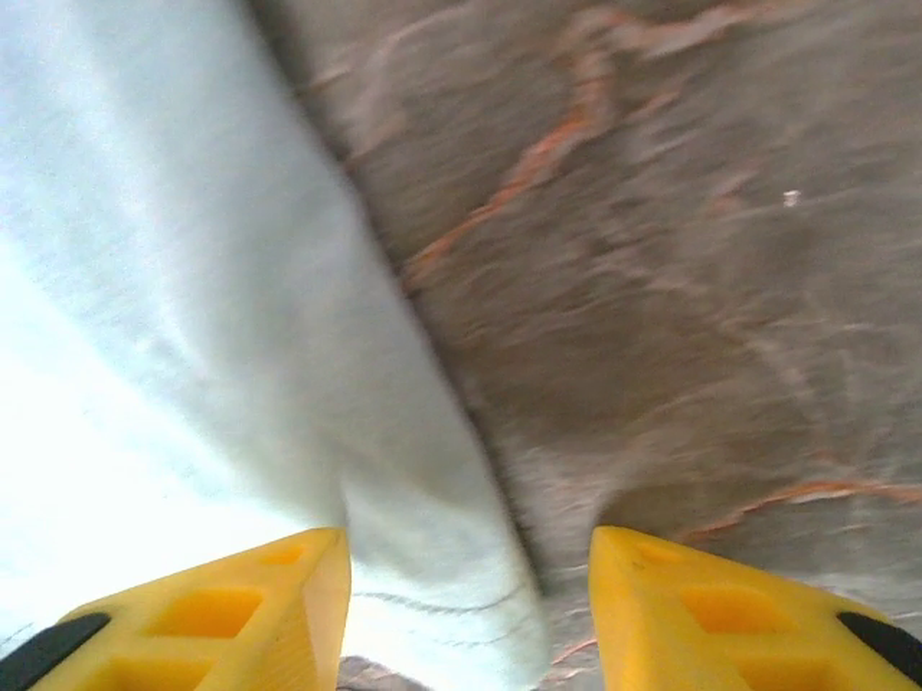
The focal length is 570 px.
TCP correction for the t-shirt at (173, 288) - Left by 0.041 meters; up by 0.045 meters
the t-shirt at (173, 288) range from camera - 0.078 meters
